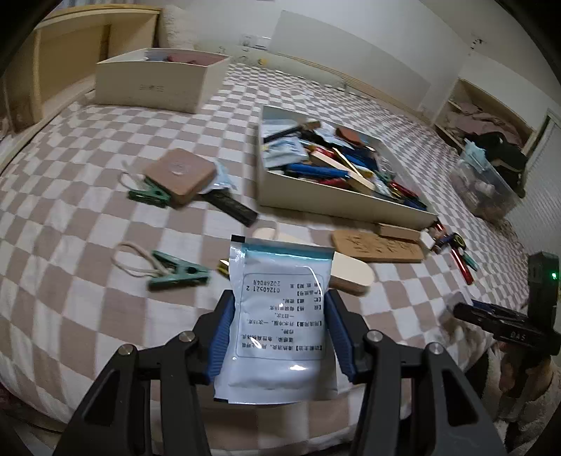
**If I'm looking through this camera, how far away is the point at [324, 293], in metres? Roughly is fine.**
0.12m.

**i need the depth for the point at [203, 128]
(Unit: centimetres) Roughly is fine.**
35cm.

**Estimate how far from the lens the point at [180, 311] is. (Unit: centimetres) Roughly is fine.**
14cm.

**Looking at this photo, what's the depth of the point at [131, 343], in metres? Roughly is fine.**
0.11m.

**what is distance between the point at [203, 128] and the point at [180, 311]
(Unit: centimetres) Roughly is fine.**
34cm.

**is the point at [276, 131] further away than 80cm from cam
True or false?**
False.

